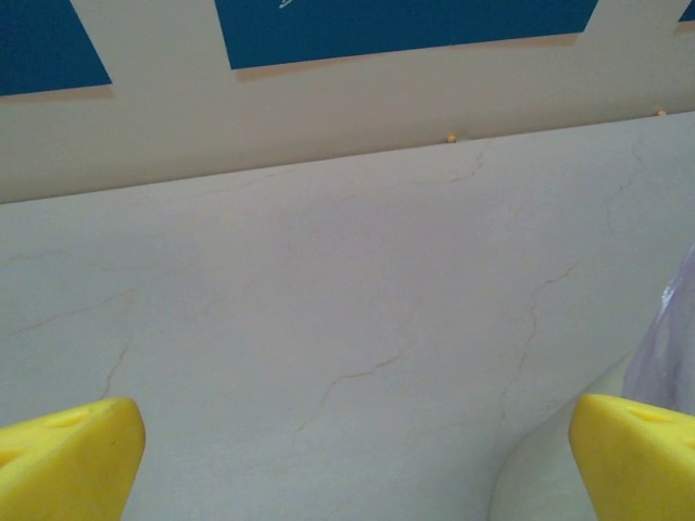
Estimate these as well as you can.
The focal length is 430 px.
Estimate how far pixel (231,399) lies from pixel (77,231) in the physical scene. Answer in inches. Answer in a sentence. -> The actual distance between pixel (77,231) and pixel (231,399) is close to 11.3 inches.
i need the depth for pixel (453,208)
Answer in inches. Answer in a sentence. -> In this image, the depth of pixel (453,208) is roughly 20.5 inches.
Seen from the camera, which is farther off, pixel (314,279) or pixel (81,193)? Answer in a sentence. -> As for pixel (314,279) and pixel (81,193), the farther away is pixel (81,193).
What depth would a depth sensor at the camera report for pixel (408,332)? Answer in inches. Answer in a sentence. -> The range from the camera to pixel (408,332) is 17.0 inches.
